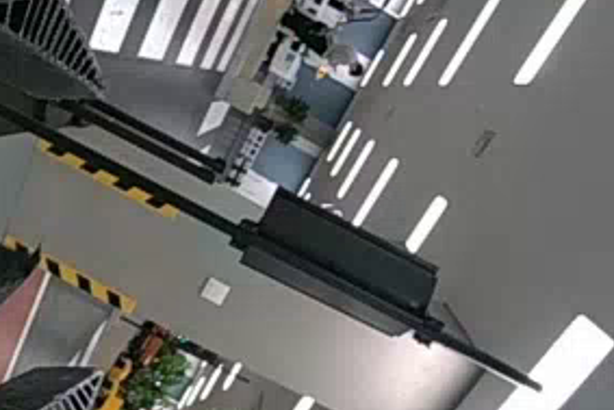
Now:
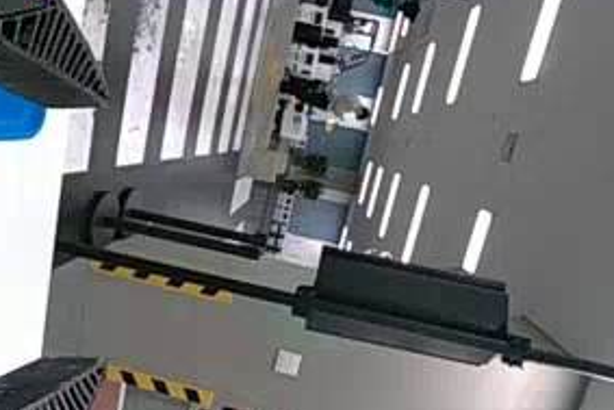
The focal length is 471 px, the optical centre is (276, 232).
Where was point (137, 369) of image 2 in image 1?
[64, 261]
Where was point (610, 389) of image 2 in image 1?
[498, 384]
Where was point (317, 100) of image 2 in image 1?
[316, 44]
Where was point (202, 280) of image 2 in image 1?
[151, 190]
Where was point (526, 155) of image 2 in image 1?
[495, 155]
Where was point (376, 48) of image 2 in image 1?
[388, 9]
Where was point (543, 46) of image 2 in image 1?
[545, 54]
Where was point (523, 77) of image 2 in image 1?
[518, 79]
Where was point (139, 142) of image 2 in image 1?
[119, 29]
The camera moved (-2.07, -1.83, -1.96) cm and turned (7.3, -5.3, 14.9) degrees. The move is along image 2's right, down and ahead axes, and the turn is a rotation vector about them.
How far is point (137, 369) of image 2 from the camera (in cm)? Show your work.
Same point in image 1: (64, 261)
Lens distortion: small
Corrected for the turn = (64, 261) rotated by (-7.3, 5.3, -14.9) degrees = (132, 367)
Shift in x = 132 − 137 = -5 px, too small to triangulate
Depth ≈ 256.5 cm
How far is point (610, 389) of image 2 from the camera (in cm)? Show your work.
Same point in image 1: (498, 384)
Lens distortion: small
Corrected for the turn = (498, 384) rotated by (-7.3, 5.3, -14.9) degrees = (609, 387)
Shift in y = 387 − 389 = -2 px, too small to triangulate
Depth ≈ 221.5 cm
